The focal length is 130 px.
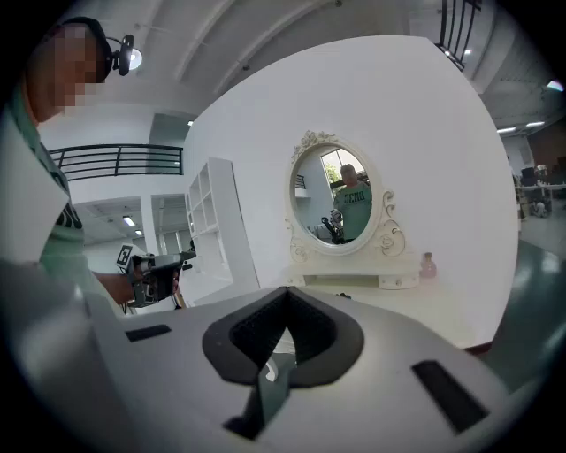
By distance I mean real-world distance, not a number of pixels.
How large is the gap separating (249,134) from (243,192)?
54.1 cm

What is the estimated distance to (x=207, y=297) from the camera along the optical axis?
33.66 inches

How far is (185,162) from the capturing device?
2.587m

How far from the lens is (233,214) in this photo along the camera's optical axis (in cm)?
120.4

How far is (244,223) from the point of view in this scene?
1.246 metres

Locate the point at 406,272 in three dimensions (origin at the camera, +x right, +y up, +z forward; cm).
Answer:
(47.7, -19.5, 40.1)

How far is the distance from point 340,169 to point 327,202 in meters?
0.197

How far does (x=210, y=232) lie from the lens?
4.575 feet

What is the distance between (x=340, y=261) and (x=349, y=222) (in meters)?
0.221

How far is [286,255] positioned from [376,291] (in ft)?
2.024

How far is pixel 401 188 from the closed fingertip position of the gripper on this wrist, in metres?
0.666

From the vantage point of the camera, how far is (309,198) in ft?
2.667

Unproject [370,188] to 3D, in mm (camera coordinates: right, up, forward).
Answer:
(420, 172, 588)

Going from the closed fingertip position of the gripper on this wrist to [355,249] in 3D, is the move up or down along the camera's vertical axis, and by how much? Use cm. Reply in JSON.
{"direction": "down", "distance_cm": 8.2}

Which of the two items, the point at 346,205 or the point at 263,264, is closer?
the point at 346,205

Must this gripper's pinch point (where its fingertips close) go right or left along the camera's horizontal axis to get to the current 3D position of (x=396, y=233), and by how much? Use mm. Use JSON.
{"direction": "right", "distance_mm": 515}

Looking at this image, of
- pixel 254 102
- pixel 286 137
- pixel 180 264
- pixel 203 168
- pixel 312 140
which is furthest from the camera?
pixel 203 168

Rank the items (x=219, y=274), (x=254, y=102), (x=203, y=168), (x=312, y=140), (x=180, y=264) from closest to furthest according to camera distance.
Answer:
(x=180, y=264) < (x=312, y=140) < (x=254, y=102) < (x=203, y=168) < (x=219, y=274)

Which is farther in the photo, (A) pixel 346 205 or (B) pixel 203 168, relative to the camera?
(B) pixel 203 168

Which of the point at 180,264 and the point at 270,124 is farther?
the point at 270,124

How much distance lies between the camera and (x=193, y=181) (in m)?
1.424

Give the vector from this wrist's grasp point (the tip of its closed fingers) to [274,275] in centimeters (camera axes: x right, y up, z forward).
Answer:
(-8.4, -38.1, 96.0)

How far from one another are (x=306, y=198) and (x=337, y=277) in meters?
0.514

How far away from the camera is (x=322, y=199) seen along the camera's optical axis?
768mm

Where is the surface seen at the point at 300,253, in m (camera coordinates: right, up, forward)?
(0.094, -0.191, 0.834)

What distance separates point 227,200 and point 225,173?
280 millimetres

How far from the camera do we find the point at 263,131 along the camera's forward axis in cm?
94.3
